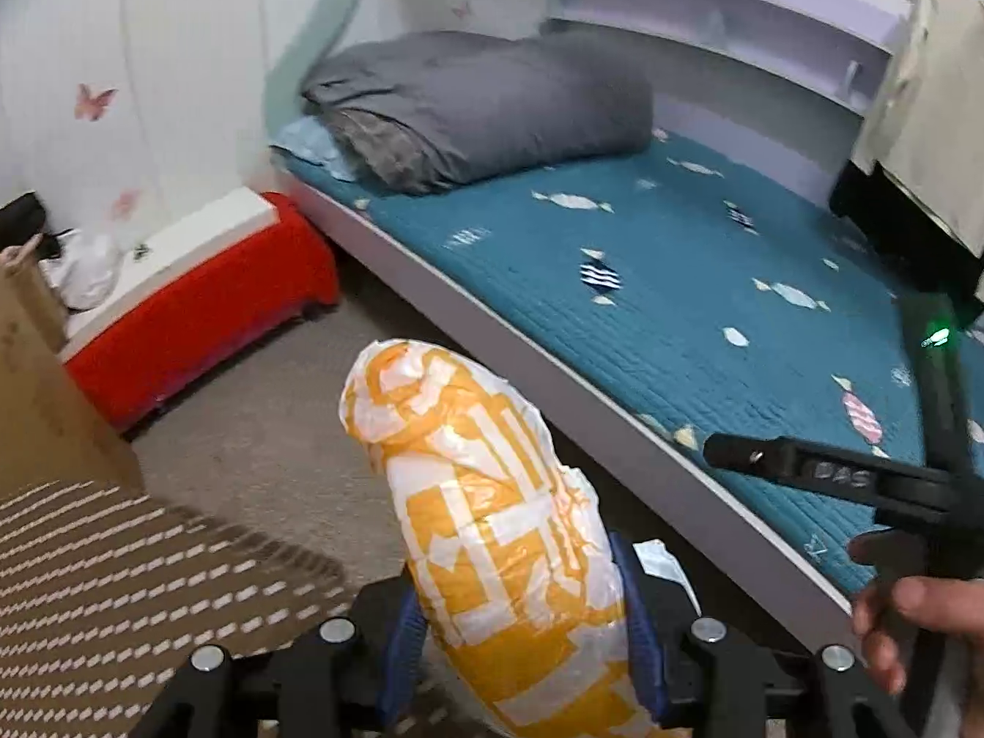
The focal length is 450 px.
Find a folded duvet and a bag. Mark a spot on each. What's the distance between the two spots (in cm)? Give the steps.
Folded duvet: at (487, 102), depth: about 79.2 cm
Bag: at (502, 550), depth: about 9.3 cm
Gap in the image plane: about 74.3 cm
Depth gap = 79.2 - 9.3 = 69.9 cm
Total distance = sqrt(gap in the image plane^2 + depth gap^2) = sqrt(74.3^2 + 69.9^2) = 102.0 cm
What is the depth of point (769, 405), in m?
0.572
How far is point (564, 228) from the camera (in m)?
0.816
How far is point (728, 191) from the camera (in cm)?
104.0
